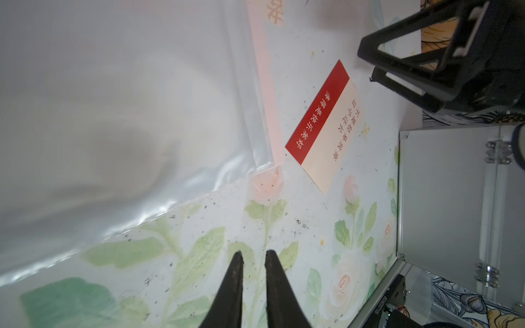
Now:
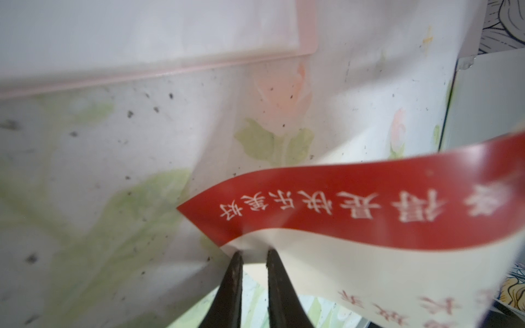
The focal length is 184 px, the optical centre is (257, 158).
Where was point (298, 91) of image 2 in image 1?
[275, 182]
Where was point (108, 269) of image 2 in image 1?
[191, 271]
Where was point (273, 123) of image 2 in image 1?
[263, 199]
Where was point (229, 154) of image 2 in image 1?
[241, 217]
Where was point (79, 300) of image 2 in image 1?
[181, 284]
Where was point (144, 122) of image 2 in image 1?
[210, 209]
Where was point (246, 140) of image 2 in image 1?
[249, 209]
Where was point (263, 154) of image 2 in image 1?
[258, 215]
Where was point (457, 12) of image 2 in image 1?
[389, 106]
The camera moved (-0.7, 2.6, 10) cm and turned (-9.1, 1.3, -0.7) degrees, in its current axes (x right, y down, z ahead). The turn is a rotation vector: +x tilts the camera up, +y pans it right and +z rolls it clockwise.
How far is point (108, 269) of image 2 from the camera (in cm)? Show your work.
Match in image 1: (191, 271)
Lens distortion: small, but non-square pixels can throw off triangulation
Depth ≈ 6.5 cm
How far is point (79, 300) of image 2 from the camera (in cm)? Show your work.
Match in image 1: (181, 284)
Lens distortion: small, but non-square pixels can throw off triangulation
Depth ≈ 6.2 cm
